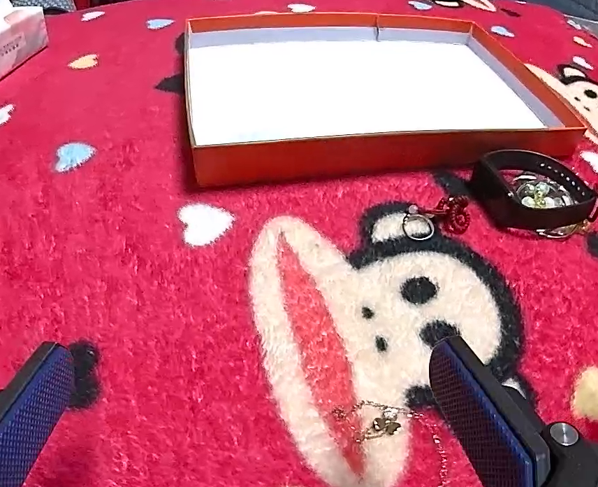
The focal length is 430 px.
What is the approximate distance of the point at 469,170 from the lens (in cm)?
28.1

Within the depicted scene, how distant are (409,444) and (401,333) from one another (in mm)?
54

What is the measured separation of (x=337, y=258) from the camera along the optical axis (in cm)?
22.2

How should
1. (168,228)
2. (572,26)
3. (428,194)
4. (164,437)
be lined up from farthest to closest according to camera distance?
(572,26)
(428,194)
(168,228)
(164,437)

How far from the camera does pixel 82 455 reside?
0.146 meters

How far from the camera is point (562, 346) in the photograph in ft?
0.628

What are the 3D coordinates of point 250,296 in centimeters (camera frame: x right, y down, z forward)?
(-2.3, 2.5, 20.4)

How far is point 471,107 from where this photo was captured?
327mm

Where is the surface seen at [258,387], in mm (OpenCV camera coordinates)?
(-16, 61, 175)

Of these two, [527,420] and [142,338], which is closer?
[527,420]

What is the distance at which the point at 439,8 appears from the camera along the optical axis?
0.489 meters

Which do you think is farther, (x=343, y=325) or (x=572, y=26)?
(x=572, y=26)

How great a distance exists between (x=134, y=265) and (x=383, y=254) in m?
0.130

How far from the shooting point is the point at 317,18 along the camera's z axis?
365 mm

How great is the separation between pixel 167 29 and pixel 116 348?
0.363 metres

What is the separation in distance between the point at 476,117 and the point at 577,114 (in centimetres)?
14.3

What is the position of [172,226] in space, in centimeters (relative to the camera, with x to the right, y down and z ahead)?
(-6.9, -0.9, 23.0)

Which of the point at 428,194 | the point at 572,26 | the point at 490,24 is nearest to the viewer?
the point at 428,194

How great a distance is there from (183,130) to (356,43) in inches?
8.05

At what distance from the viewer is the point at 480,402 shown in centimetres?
8.2

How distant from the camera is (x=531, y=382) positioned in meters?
0.179

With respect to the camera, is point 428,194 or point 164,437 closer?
point 164,437

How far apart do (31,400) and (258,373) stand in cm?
11.0
